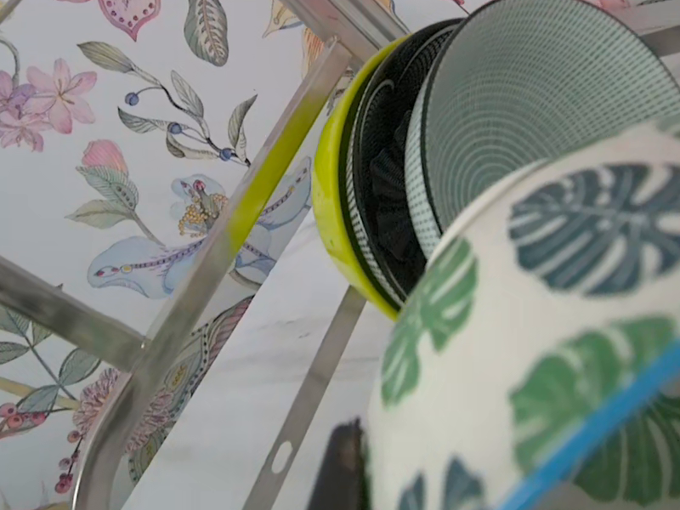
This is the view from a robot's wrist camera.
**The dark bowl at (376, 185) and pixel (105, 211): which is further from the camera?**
Pixel (105, 211)

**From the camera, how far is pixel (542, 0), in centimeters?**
16.9 centimeters

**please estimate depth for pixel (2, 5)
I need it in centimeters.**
49.2 centimeters

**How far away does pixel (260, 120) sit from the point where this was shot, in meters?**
0.609 meters

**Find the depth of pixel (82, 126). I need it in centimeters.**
54.2 centimeters

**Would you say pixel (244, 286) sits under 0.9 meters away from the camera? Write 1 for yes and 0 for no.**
1

